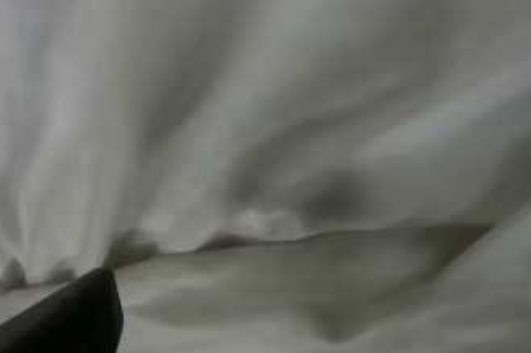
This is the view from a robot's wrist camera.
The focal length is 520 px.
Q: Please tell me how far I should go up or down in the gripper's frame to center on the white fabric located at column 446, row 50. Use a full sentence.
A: The TCP, moving up or down in the tool frame to center on the white fabric located at column 446, row 50, needs to go 0.044 m up.
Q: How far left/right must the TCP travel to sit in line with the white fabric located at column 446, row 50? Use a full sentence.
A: The side-to-side move that centers the gripper on the white fabric located at column 446, row 50 is 0.017 m to the right.
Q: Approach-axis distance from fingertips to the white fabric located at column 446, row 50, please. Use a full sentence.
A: Measured along the approach axis, the fingertips are short of the white fabric located at column 446, row 50 by 0.007 m.
